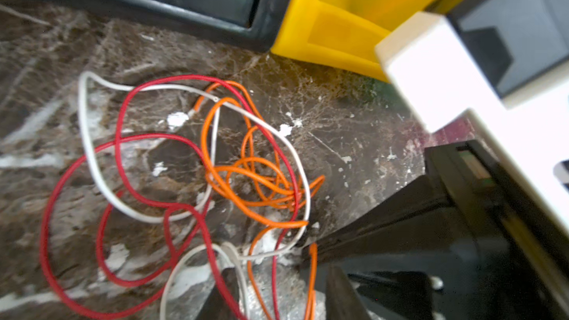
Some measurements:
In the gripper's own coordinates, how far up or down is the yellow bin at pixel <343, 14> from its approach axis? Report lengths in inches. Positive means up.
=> 3.1
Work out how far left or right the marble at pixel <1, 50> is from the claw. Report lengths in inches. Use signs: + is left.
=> 3.9
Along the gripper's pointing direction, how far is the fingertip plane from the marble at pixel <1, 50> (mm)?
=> 33
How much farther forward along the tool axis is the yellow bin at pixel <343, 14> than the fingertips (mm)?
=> 90
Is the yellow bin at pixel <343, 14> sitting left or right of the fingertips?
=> right
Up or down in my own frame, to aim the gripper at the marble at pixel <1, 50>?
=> up
